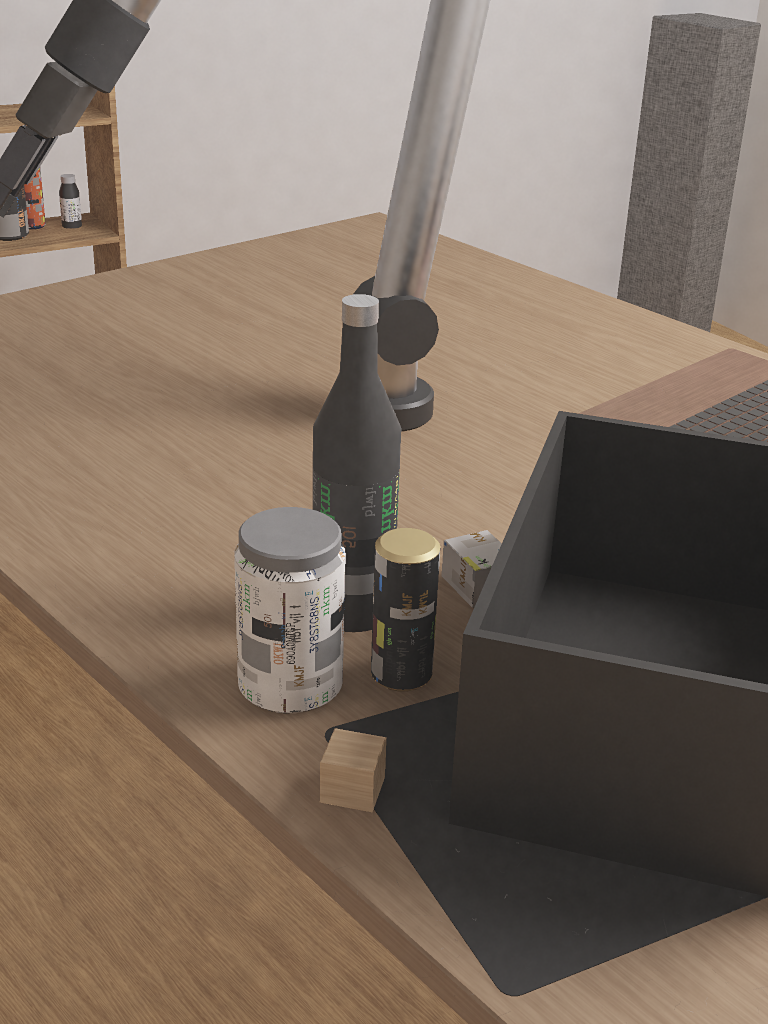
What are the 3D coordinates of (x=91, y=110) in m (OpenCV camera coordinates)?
(-0.601, -0.825, 2.661)

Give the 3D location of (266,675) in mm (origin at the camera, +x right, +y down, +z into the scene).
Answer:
(-95, 132, 1042)

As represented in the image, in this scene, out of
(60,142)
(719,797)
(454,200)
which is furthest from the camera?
(454,200)

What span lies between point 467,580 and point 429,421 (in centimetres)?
39.6

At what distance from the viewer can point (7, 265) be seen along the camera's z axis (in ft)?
10.579

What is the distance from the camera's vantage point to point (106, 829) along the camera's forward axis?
224.8cm

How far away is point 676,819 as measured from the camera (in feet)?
2.935

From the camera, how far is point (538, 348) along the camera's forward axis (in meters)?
1.778

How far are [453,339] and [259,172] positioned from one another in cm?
183.5

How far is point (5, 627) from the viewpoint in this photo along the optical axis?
276.8cm

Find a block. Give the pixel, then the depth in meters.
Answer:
[352,770], 0.948 meters

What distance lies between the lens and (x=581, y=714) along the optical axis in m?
0.876

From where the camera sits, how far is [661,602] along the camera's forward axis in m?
1.222

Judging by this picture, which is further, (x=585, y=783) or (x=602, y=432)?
(x=602, y=432)

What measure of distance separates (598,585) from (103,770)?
140.6 cm

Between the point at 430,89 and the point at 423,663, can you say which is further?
the point at 430,89

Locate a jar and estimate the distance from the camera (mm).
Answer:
[290,609], 1007 mm

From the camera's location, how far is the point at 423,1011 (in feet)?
6.353

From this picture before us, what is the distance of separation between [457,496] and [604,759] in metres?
0.549
